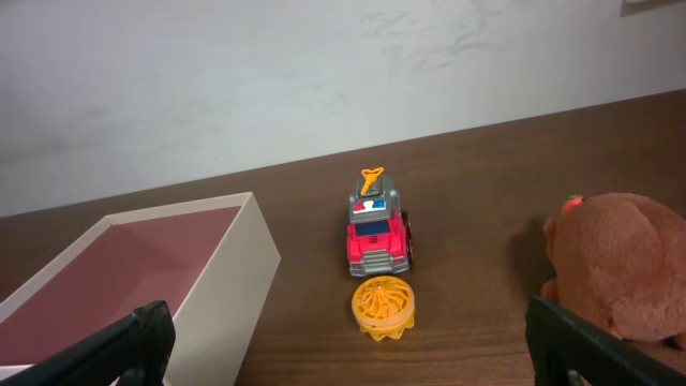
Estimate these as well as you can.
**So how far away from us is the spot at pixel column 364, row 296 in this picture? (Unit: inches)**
12 inches, roughly.

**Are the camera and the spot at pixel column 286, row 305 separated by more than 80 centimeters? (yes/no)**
no

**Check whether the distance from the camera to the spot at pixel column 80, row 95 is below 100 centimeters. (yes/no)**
yes

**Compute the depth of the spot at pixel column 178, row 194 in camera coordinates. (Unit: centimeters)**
The camera is 65 centimeters from the spot at pixel column 178, row 194.

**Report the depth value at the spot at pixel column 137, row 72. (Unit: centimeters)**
Maybe 60 centimeters.

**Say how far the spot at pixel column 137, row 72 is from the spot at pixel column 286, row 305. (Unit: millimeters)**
About 504 millimeters apart.

